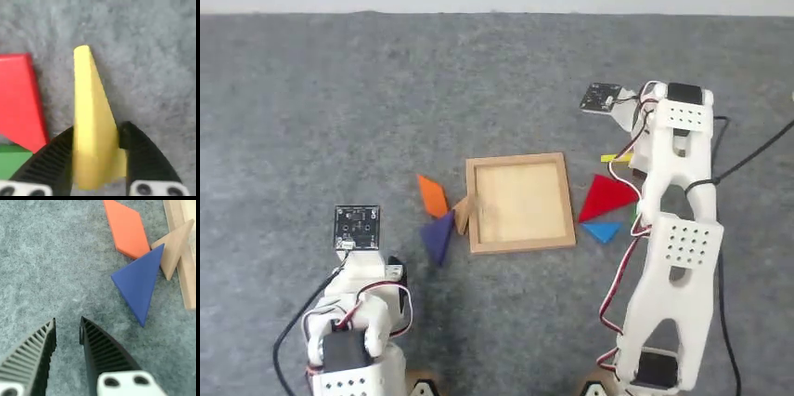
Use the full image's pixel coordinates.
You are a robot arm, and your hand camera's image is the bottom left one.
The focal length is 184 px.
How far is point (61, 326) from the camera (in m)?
0.151
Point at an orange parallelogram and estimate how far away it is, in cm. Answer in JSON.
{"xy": [126, 227], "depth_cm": 15.6}
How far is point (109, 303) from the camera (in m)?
0.153
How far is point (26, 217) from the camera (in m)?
0.174
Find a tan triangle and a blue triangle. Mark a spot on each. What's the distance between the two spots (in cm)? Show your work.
Tan triangle: at (174, 247), depth ≈ 14.6 cm
Blue triangle: at (140, 282), depth ≈ 14.3 cm
Difference in the image plane ≈ 3.9 cm
Depth difference = 14.6 − 14.3 = 0.3 cm
Straight-line distance = √(difference in the image plane² + depth difference²) = √(3.9² + 0.3²) = 3.9 cm
